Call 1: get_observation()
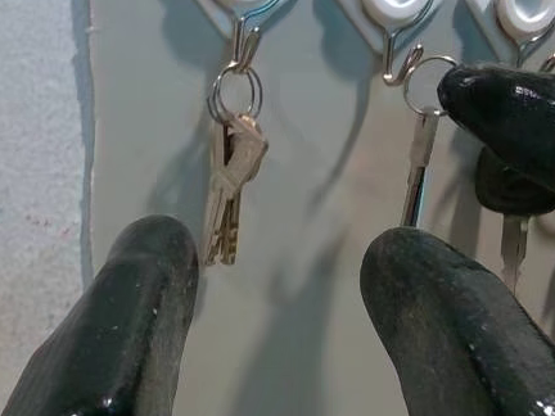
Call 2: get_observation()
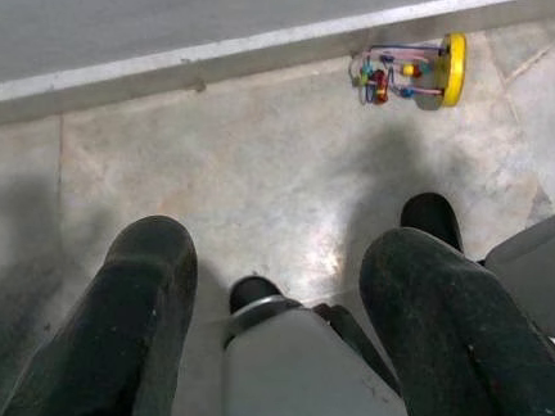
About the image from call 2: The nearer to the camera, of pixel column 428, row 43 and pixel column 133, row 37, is pixel column 133, row 37.
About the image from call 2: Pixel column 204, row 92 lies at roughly 25.4 in from the camera.
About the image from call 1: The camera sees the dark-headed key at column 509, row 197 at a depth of 8.8 in.
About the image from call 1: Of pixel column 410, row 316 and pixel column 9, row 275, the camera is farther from pixel column 9, row 275.
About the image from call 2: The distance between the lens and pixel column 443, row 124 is 27.0 in.
